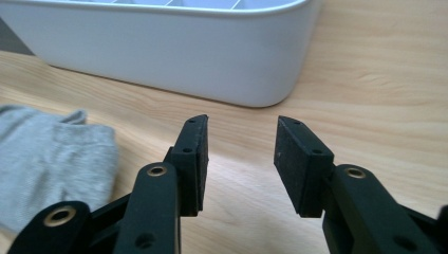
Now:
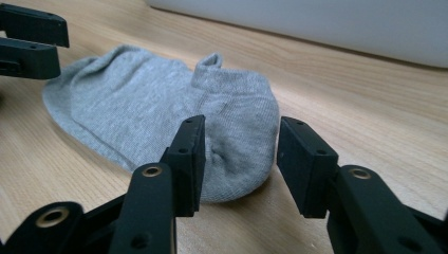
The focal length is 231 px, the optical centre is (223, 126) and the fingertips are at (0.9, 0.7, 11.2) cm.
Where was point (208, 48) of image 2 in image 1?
[92, 101]
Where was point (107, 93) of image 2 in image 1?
out of view
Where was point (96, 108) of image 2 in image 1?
out of view
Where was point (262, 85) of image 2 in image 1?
[104, 134]
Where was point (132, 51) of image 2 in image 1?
[15, 109]
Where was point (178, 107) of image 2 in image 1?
[34, 159]
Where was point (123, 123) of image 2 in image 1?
out of view
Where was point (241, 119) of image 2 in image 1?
[85, 163]
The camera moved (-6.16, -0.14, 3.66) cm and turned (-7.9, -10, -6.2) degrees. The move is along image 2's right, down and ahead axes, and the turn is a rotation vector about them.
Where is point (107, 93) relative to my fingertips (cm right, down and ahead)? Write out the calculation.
In image 1: out of view, so can't triangulate
Depth ~ 16.4 cm
Right of the camera = (x - centre x) * depth / focal length = (107 - 223) * 16.4 / 231 = -8.2 cm
Down from the camera = (y - centre y) * depth / focal length = (93 - 126) * 16.4 / 231 = -2.3 cm
From the fingertips = (right, down, depth) - fingertips = (-8.2, -2.3, 16.4) - (0.9, 0.7, 11.2) = (-9.1, -3.0, 5.2) cm
Between the fingers? no
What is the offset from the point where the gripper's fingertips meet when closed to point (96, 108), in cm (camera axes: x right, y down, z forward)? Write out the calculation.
In image 1: out of view, so can't triangulate
Depth ~ 15.6 cm
Right of the camera = (x - centre x) * depth / focal length = (96 - 223) * 15.6 / 231 = -8.6 cm
Down from the camera = (y - centre y) * depth / focal length = (108 - 126) * 15.6 / 231 = -1.2 cm
From the fingertips = (right, down, depth) - fingertips = (-8.6, -1.2, 15.6) - (0.9, 0.7, 11.2) = (-9.5, -1.9, 4.4) cm
Between the fingers? no
